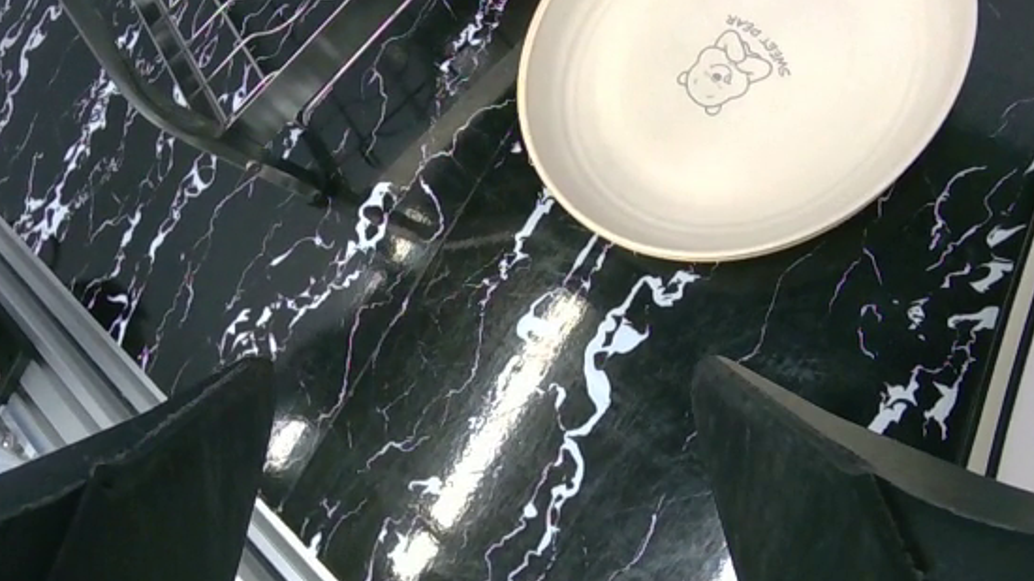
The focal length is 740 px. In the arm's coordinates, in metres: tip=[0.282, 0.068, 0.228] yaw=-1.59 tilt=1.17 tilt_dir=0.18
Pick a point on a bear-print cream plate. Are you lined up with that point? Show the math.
Bear-print cream plate: pixel (749, 53)
Spot straight below the gripper: (686, 429)
Offset right in the image ≈ 0.047 m
Offset up in the image ≈ 0.171 m
Image right, in the arm's axes = (cos(yaw), sin(yaw)) = (cos(-1.59), sin(-1.59)) = (-0.019, -1.000)
Image up, in the arm's axes = (-sin(yaw), cos(yaw)) = (1.000, -0.019)
Move = offset right × image right + offset up × image up = 0.047 × (-0.019, -1.000) + 0.171 × (1.000, -0.019) = (0.170, -0.050) m
Goal = tip + move = (0.282, 0.068) + (0.170, -0.050) = (0.452, 0.018) m
Length of the move = √(0.170² + (-0.050)²) = 0.177 m
Lined up (within 0.02 m)? 0.177 ≥ 0.02, so no
